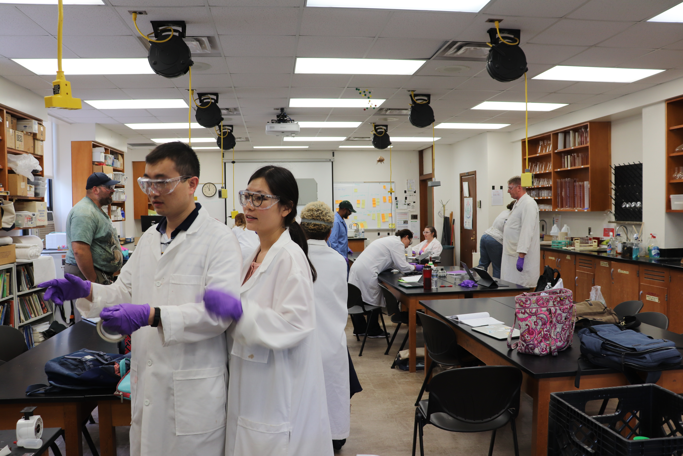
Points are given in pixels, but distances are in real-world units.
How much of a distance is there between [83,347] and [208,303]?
158 centimetres

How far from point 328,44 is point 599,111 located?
4663mm

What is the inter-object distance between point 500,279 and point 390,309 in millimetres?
1188

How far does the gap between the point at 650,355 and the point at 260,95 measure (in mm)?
5112

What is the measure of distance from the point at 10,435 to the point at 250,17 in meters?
3.16

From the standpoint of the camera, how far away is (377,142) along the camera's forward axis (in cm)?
805

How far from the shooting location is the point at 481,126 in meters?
8.31

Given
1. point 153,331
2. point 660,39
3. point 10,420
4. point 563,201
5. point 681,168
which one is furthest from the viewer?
point 563,201

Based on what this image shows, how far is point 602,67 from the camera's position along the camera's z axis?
488 centimetres

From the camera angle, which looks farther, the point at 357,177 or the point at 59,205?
the point at 357,177

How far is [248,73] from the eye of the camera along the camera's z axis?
4.88 m

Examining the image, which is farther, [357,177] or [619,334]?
[357,177]

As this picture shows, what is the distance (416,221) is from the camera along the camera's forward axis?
11805 mm

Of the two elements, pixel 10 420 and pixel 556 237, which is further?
pixel 556 237

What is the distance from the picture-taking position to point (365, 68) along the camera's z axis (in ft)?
15.7

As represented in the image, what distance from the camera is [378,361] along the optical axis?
178 inches

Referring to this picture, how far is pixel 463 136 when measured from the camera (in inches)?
379

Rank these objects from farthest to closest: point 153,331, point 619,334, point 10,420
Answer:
point 619,334 > point 10,420 > point 153,331

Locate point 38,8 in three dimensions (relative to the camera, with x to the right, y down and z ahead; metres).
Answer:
(-2.30, -1.66, 3.31)

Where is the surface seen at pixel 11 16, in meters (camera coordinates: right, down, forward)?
(-2.59, -1.66, 3.42)

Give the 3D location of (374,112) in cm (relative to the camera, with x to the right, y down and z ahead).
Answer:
(53, -184, 694)

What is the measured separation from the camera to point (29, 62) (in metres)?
4.50

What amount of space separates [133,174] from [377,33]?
862cm
